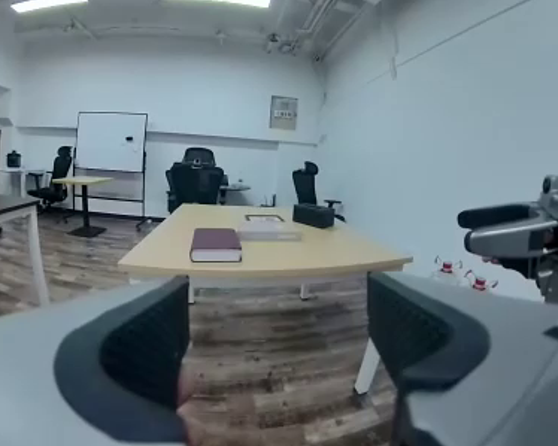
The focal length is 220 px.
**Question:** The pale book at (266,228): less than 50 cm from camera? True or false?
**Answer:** false

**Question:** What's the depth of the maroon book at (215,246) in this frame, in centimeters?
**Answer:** ~69.7 cm

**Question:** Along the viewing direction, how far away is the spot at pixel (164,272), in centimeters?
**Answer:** ~60.9 cm

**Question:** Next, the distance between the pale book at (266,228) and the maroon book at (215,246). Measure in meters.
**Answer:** ~0.302 m

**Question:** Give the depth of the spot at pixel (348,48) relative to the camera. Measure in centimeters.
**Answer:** ~240.0 cm

